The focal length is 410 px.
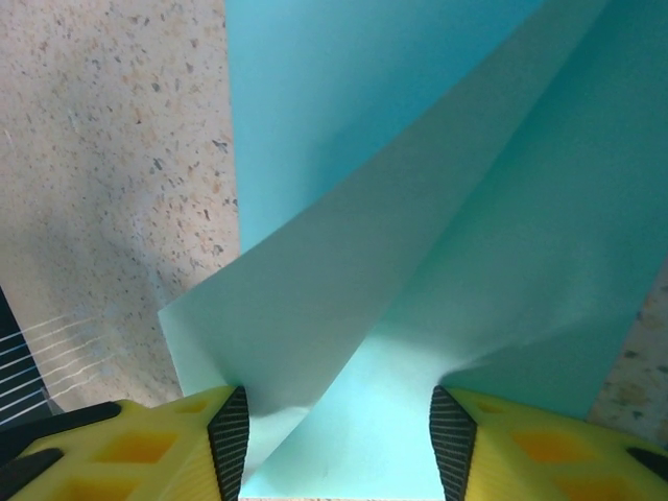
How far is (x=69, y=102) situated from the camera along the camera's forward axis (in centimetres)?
17.6

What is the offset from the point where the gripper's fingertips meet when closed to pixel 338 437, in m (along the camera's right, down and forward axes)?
(0.000, 0.021, 0.032)

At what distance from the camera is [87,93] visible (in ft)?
0.528

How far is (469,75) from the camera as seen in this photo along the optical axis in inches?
2.54

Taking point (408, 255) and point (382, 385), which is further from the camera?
point (382, 385)

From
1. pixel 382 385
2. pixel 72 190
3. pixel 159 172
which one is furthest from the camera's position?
pixel 72 190

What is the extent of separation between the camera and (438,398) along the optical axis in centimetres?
8.8

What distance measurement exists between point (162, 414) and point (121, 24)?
120mm

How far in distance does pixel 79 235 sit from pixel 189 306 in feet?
0.586

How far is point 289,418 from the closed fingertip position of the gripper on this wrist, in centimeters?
2.2

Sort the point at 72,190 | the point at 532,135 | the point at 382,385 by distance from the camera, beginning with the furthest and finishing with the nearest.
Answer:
the point at 72,190 > the point at 382,385 > the point at 532,135

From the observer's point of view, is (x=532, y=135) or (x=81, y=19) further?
(x=81, y=19)

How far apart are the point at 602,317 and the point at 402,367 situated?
0.149 feet

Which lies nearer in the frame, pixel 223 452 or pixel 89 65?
pixel 223 452

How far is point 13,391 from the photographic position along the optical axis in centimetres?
55.6

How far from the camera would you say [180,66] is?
0.376 feet

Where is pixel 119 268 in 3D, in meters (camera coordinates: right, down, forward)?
(-0.108, 0.007, 0.203)

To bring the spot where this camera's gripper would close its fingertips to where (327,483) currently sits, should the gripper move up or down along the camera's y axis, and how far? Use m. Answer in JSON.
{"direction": "down", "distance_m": 0.044}

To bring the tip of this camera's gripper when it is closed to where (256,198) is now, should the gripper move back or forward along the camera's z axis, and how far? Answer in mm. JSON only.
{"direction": "forward", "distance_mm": 19}

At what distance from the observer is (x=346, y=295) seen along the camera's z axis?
0.283 feet

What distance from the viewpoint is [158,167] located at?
14.3cm

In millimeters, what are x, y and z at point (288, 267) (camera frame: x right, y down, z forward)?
(-10, 3, 83)

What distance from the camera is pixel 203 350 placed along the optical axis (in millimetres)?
97

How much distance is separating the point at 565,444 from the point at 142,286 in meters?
0.180

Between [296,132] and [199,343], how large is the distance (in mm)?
54

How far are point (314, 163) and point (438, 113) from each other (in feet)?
0.112

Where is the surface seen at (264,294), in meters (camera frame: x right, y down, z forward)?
(-0.015, 0.008, 0.087)
